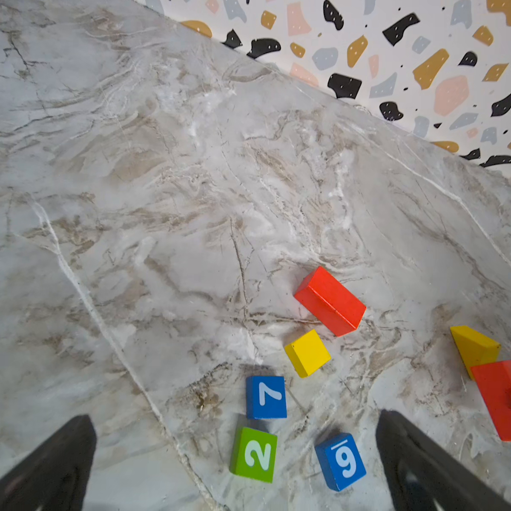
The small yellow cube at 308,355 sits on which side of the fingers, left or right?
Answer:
Right.
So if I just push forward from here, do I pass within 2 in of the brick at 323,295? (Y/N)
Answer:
N.
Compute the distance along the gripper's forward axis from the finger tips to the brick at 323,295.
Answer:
17.2 cm.
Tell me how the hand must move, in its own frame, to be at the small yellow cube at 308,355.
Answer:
6.6 cm to the right, 9.4 cm down, 13.8 cm forward.
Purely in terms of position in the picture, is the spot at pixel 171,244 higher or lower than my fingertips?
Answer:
Higher.
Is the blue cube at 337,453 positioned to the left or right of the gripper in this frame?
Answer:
Right.
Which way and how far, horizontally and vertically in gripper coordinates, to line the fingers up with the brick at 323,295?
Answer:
8.4 cm to the right, 5.6 cm down.
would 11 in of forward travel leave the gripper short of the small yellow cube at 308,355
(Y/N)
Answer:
N.
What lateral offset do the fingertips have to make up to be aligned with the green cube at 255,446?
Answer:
1.5 cm to the right.
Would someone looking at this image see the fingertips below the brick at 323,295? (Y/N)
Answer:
Y.
